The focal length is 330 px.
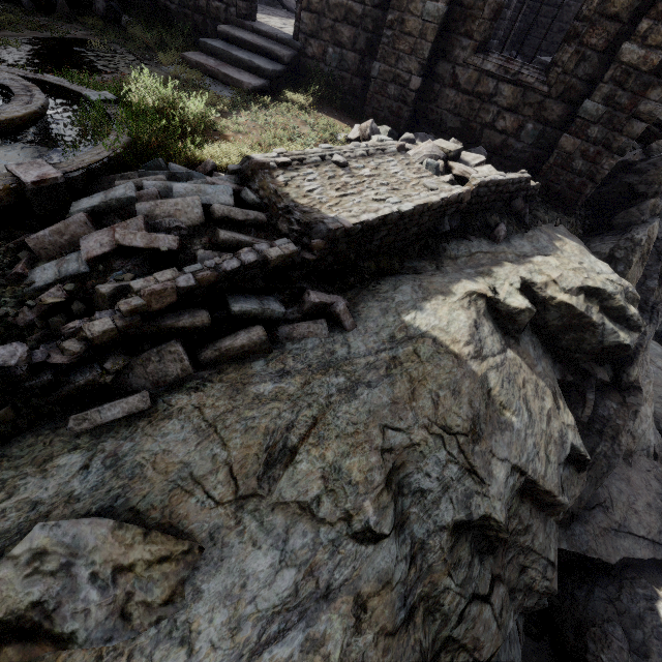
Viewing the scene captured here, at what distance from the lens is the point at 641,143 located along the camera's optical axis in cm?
1455

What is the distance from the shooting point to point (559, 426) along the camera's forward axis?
5.29 m

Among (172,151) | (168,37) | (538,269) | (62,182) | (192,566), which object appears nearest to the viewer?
(192,566)

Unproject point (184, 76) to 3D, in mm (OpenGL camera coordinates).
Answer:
(-3662, 6379, -8281)

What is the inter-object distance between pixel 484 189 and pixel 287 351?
5.16 metres

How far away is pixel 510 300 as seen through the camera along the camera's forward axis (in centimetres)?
557

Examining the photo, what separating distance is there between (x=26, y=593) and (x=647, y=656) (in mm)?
10071

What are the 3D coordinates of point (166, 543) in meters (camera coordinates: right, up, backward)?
(-1.15, -1.49, -2.32)

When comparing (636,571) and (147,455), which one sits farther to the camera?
(636,571)

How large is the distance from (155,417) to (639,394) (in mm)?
9958

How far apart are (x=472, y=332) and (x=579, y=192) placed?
20.8 ft

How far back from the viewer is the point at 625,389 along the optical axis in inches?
309

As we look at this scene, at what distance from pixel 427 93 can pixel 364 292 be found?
7119 millimetres

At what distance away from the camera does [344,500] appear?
2.91 metres

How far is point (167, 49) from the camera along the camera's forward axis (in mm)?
9859

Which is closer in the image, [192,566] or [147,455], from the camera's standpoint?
[192,566]

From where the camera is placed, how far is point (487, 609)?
3578 mm

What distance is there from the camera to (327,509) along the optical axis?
288 centimetres

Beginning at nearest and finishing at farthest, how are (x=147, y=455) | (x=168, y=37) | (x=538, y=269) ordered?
(x=147, y=455) < (x=538, y=269) < (x=168, y=37)

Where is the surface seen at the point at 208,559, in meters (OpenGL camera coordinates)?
(-0.89, -1.66, -2.41)

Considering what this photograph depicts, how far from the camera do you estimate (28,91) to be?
185 inches

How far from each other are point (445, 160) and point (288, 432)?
660 cm

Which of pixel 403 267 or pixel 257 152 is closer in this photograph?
pixel 403 267
